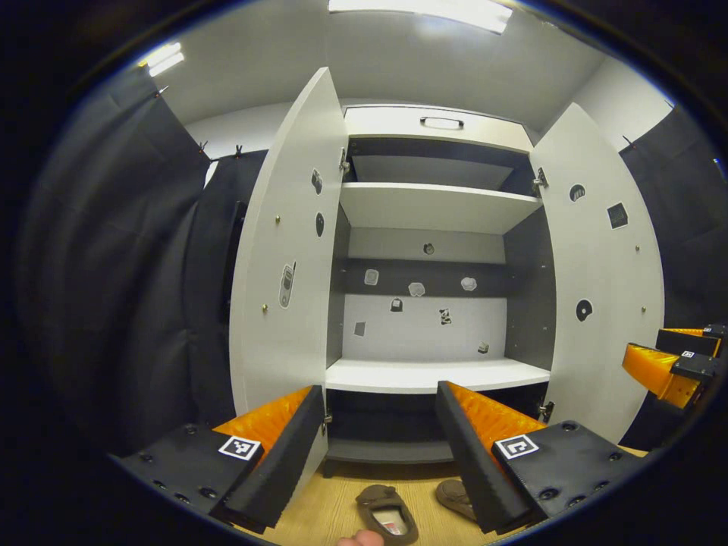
Depth reading at the white shoe cabinet at (426, 205)?
[1] 596 millimeters
[2] 290 millimeters
Answer:
1
Depth reading at pixel (249, 349)?
[1] 199 millimeters
[2] 115 millimeters
Answer:
1
Depth reading at pixel (491, 344)?
[1] 673 millimeters
[2] 1057 millimeters
Answer:
1
